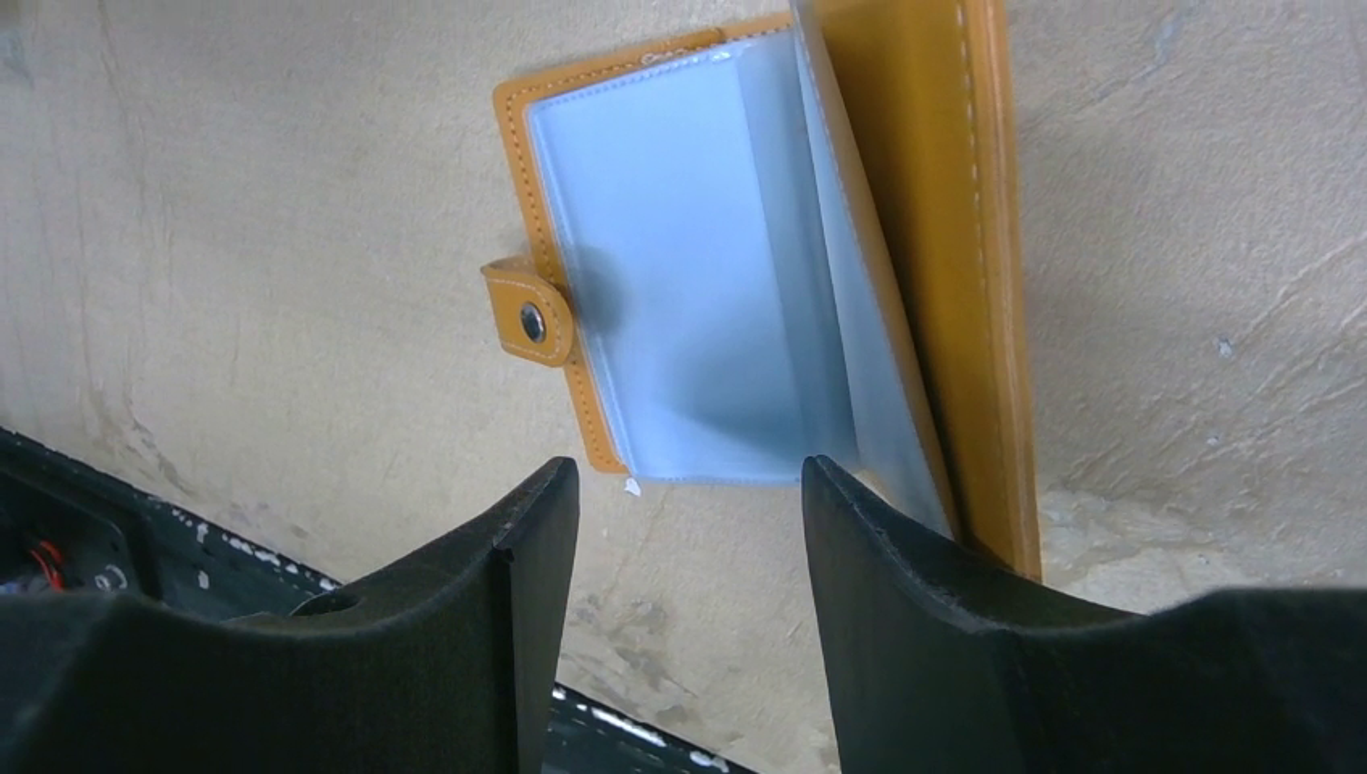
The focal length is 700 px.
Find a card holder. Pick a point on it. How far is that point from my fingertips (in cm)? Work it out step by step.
Where the fingertips would meet: pixel (689, 470), depth ≈ 15.0 cm
Card holder: pixel (727, 345), depth ≈ 16.3 cm
Ahead = object depth - fingertip depth = 16.3 - 15.0 = 1.3 cm
Right of the fingertips ≈ 0.9 cm
Down from the fingertips ≈ -2.7 cm
Total distance = √(ahead² + right² + down²) = √(1.3² + 0.9² + (-2.7)²) = 3.1 cm
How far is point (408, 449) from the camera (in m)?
0.235
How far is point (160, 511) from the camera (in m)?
0.312
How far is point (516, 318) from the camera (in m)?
0.167
